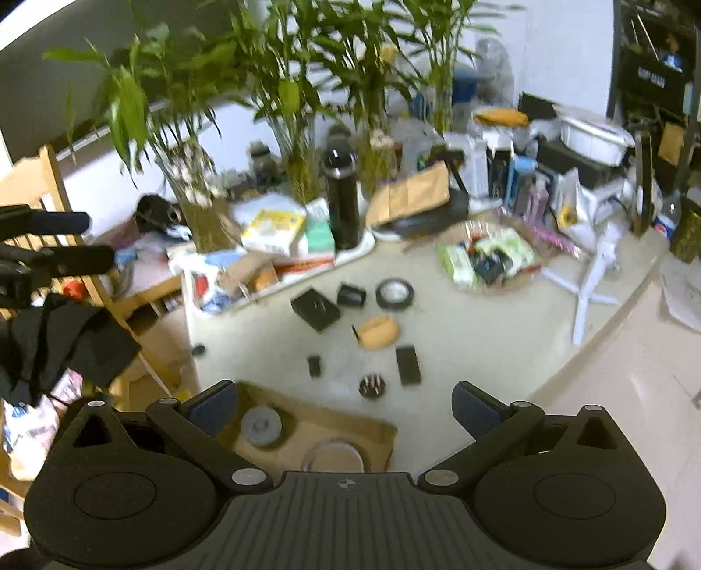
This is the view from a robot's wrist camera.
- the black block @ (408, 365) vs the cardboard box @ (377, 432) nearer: The cardboard box.
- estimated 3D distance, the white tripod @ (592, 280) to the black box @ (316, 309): 53.4 cm.
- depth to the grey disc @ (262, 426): 41.9 cm.
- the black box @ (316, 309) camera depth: 58.1 cm.
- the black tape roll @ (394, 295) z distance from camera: 62.2 cm.
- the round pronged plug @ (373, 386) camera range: 47.9 cm.
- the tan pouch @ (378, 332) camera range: 52.4 cm.
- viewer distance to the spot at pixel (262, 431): 41.6 cm.
